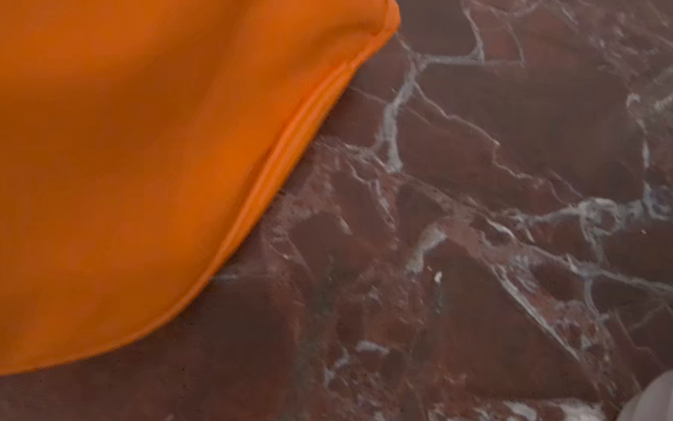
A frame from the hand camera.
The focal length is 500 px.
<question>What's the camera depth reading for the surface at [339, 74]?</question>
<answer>24.0cm</answer>
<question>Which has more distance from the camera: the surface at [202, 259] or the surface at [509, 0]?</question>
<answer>The surface at [509, 0]</answer>
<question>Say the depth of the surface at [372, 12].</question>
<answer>22.6cm</answer>
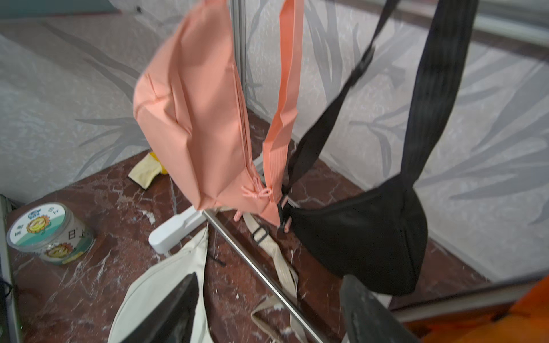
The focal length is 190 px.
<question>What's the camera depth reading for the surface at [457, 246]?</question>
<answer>47.3cm</answer>
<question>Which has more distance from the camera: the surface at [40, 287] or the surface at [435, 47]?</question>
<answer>The surface at [40, 287]</answer>
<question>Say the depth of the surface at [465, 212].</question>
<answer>43.3cm</answer>
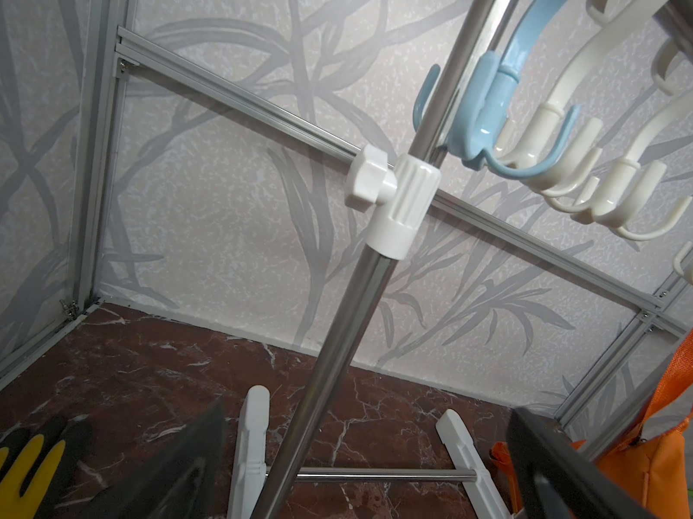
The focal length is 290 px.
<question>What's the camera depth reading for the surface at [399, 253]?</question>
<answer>16.3cm</answer>
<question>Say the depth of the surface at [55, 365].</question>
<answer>41.2cm</answer>
